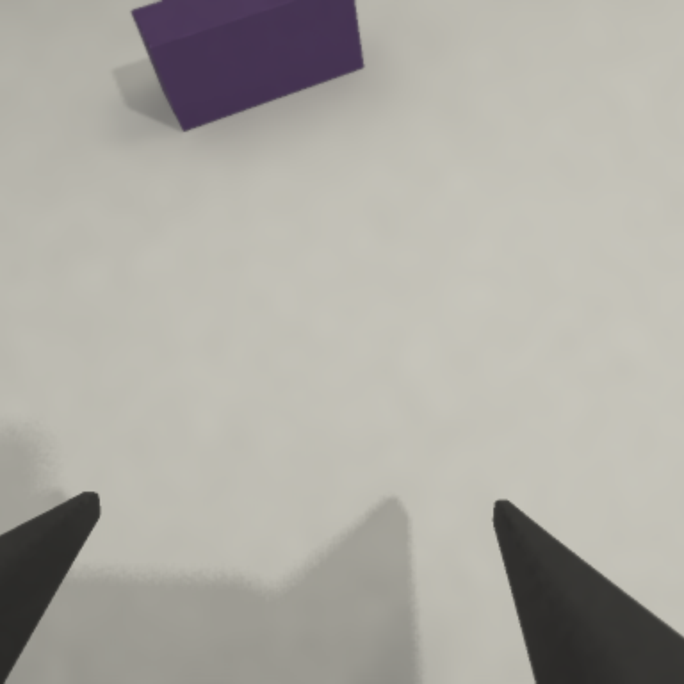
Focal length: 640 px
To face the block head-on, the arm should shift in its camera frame up.
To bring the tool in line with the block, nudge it left.
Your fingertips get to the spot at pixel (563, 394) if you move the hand 6.7cm right, 0.3cm up and 5.2cm forward.
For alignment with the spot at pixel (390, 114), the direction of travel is right.
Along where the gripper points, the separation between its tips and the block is 18.5cm.
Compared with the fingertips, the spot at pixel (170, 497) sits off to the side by 3.9cm left.
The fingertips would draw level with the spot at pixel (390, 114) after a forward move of 17.8cm.
